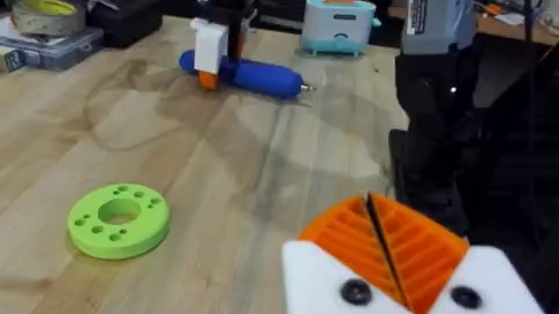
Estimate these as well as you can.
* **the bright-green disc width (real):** 3.4 inches.
